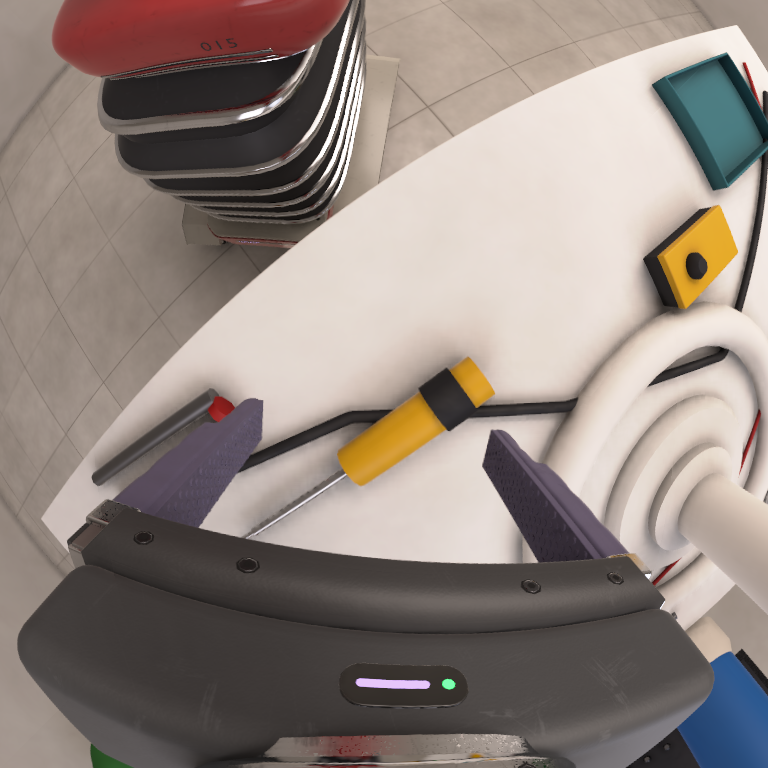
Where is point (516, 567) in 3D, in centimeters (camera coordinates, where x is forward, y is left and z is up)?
(7.4, -3.0, -4.1)

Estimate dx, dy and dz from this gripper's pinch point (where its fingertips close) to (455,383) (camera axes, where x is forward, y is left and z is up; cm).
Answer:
(8.4, -6.1, 2.9)

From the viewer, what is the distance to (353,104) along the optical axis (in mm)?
602

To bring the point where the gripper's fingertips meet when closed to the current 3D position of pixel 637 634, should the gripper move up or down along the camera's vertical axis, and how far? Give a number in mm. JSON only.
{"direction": "down", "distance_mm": 21}

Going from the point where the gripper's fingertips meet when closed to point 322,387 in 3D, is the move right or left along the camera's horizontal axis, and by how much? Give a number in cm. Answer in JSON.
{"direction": "left", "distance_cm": 5.0}

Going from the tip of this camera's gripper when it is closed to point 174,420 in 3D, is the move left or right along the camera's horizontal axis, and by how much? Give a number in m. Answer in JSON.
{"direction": "left", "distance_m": 0.192}

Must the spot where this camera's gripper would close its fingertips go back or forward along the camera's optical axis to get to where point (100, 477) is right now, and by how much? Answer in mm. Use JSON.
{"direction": "forward", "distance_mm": 119}

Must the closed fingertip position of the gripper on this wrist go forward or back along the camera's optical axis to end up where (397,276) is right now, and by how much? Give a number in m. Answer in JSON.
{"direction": "forward", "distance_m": 0.102}

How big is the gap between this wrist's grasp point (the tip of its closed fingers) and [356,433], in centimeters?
13.7

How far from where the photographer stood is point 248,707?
0.112 feet

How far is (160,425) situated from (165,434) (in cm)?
1.0

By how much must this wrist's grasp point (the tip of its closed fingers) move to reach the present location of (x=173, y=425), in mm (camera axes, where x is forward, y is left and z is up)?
(104, 193, -10)

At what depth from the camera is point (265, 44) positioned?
228 millimetres

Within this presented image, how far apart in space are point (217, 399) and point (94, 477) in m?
0.204

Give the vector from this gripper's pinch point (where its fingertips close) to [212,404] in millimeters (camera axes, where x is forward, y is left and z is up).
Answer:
(98, 147, 11)

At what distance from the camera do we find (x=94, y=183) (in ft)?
2.916

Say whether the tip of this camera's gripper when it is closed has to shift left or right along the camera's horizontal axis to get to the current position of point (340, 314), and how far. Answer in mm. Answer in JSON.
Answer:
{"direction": "left", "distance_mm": 33}

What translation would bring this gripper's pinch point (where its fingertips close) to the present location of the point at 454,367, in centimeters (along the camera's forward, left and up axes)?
(10.0, -6.3, 4.2)

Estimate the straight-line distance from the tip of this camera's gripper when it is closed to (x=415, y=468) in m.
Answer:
0.158
